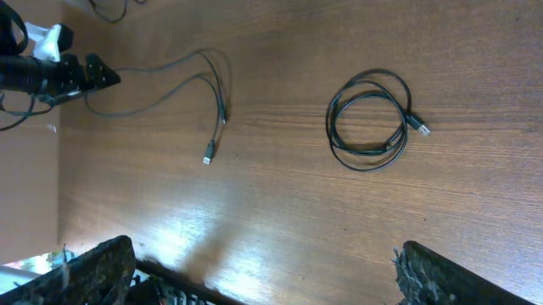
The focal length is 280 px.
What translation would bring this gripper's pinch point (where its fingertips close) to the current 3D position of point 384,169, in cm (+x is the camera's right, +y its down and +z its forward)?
(15.3, -1.2, 26.9)

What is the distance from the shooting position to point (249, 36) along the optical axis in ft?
1.584

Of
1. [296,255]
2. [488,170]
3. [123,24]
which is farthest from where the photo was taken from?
[123,24]

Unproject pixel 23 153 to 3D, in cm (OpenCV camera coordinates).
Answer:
(-74.3, 0.5, 82.4)

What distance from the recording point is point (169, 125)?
0.598 meters

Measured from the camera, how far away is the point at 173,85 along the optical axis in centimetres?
59.1

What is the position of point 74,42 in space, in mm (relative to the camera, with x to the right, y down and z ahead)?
(-600, -337, 839)

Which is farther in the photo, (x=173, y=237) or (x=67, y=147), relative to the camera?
(x=67, y=147)

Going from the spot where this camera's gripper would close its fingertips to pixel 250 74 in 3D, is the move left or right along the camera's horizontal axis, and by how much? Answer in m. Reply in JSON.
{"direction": "left", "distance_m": 0.032}

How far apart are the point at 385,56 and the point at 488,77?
0.116m

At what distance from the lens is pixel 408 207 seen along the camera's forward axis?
0.348 m

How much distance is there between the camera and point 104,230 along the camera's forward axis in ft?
2.438

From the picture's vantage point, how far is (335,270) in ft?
1.311

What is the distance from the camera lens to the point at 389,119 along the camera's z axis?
1.184 feet

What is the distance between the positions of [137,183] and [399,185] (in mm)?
576

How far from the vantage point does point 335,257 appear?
399mm

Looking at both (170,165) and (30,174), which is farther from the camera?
(30,174)

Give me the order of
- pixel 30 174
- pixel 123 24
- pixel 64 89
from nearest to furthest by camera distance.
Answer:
pixel 64 89 < pixel 123 24 < pixel 30 174

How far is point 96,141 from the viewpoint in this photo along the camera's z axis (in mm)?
765

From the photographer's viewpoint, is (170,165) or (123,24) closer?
(170,165)

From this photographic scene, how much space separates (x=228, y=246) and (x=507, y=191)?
417 mm

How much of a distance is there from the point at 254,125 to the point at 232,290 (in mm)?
304

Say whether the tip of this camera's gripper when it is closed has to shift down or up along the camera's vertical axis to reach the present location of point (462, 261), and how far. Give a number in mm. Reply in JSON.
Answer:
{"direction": "down", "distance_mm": 93}

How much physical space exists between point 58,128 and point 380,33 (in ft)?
3.252

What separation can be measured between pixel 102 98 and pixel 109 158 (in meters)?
0.168

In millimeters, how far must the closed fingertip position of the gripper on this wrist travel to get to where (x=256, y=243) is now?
399

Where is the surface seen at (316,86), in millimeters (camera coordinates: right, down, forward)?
(71, -99, 416)
